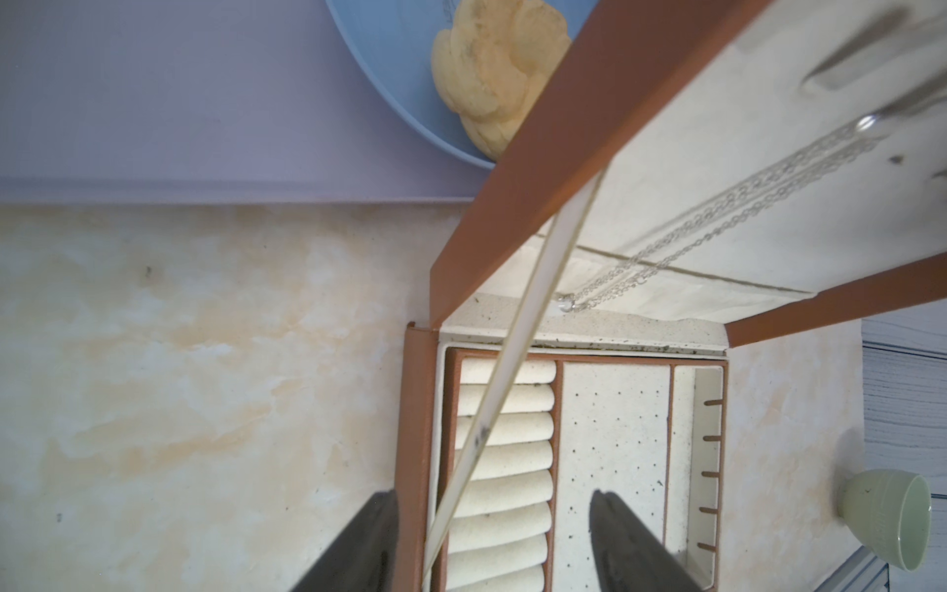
Q: Report the distance the blue plate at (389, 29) lies ahead of the fingertips along the gripper's heading. (Unit: m) Round it.
A: 0.17 m
Q: hmm, the blue plate... left of my hand or right?
A: left
